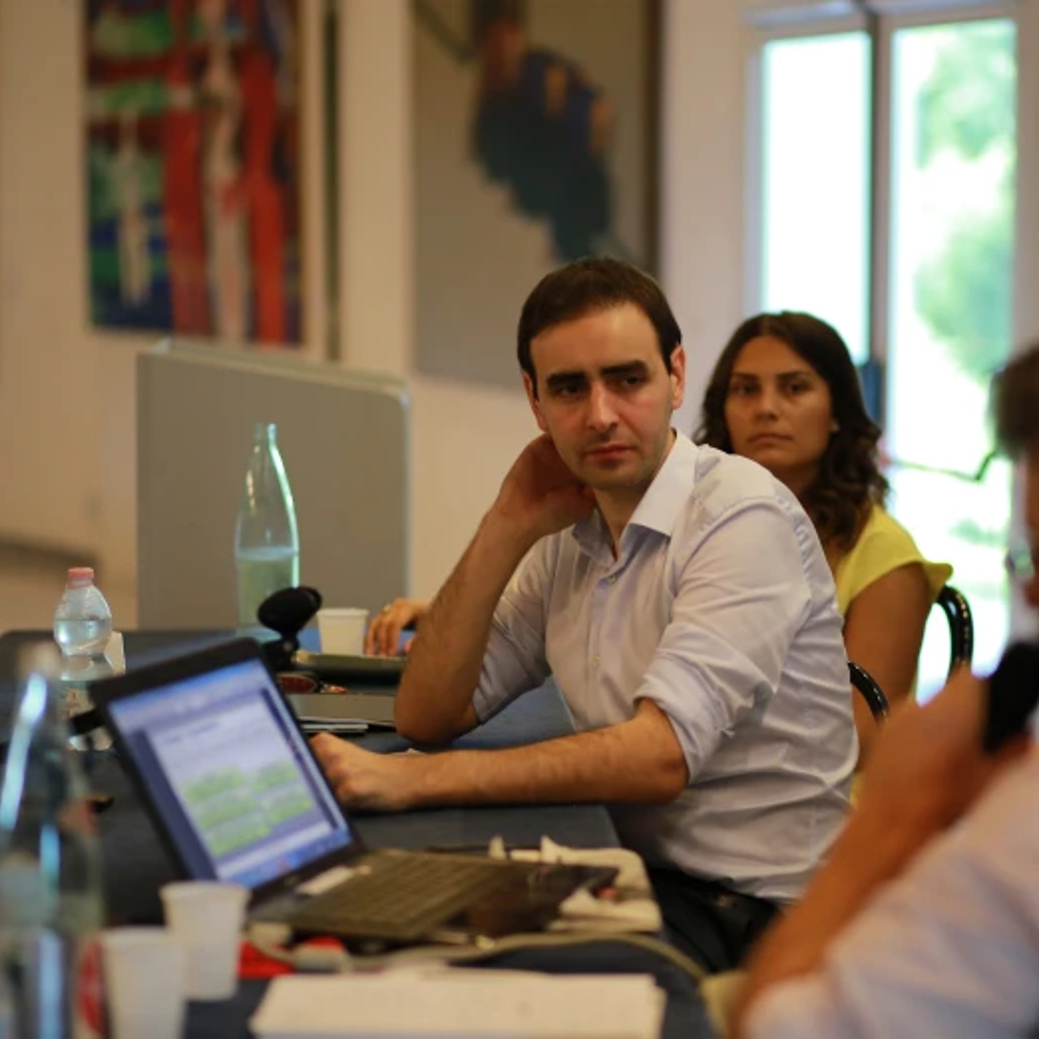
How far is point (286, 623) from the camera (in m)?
2.826
